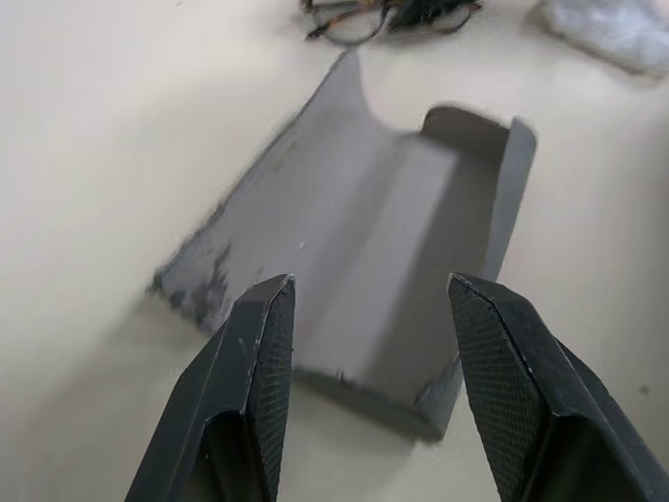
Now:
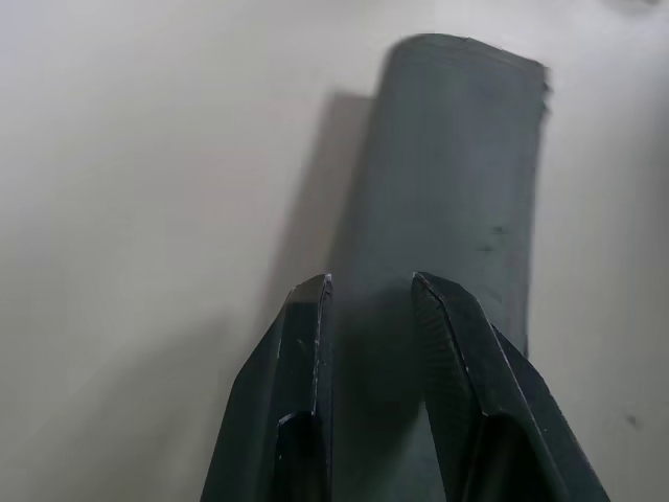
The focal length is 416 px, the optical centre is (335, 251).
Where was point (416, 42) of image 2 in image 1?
[447, 111]
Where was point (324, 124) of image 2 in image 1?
[383, 170]
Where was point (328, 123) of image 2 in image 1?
[386, 170]
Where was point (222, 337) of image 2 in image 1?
[304, 301]
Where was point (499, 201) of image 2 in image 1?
[506, 209]
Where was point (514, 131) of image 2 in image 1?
[520, 165]
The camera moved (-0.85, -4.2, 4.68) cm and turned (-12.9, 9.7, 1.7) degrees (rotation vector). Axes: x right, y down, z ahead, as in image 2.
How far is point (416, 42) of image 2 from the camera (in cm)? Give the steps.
Match in image 1: (447, 111)
Lens distortion: small
Corrected for the turn = (447, 111) rotated by (12.9, -9.7, -1.7) degrees = (376, 0)
Shift in y = 0 - 42 = -42 px
Pixels from centre = 0 - 251 = -251 px
Depth = (focal length × move down - pixels from centre × move ahead) / shift = (416 × (-4.2) - (-251) × 4.68) / (-42) = (-1747.2 - (-1174.68)) / (-42) = -572.52 / (-42) = 13.6 cm
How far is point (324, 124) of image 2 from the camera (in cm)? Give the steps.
Match in image 1: (383, 170)
Lens distortion: small
Corrected for the turn = (383, 170) rotated by (12.9, -9.7, -1.7) degrees = (309, 67)
Shift in y = 67 - 124 = -57 px
Pixels from centre = 67 - 251 = -184 px
Depth = (focal length × move down - pixels from centre × move ahead) / shift = (416 × (-4.2) - (-184) × 4.68) / (-57) = (-1747.2 - (-861.12)) / (-57) = -886.08 / (-57) = 15.5 cm
